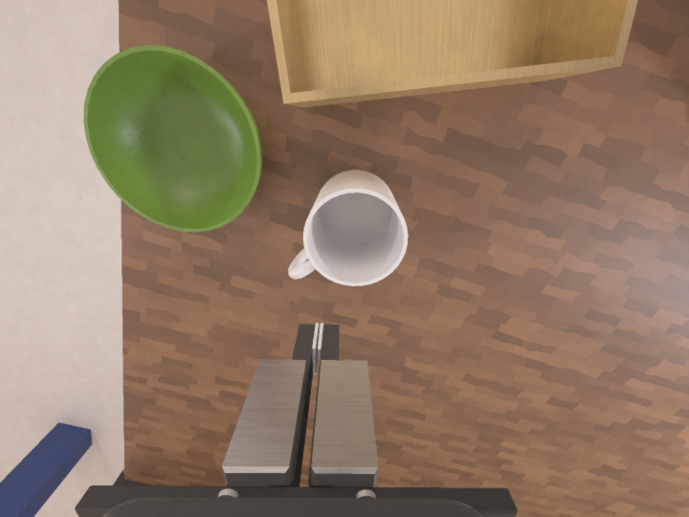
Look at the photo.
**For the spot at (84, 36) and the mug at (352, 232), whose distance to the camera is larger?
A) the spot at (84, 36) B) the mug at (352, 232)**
A

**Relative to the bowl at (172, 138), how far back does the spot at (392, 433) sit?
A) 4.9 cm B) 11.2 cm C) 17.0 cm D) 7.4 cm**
C

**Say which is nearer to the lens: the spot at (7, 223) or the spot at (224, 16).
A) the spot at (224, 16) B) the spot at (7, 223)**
A

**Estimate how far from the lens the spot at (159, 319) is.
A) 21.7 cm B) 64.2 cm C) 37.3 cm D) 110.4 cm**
C

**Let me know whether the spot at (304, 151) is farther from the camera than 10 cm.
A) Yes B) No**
A

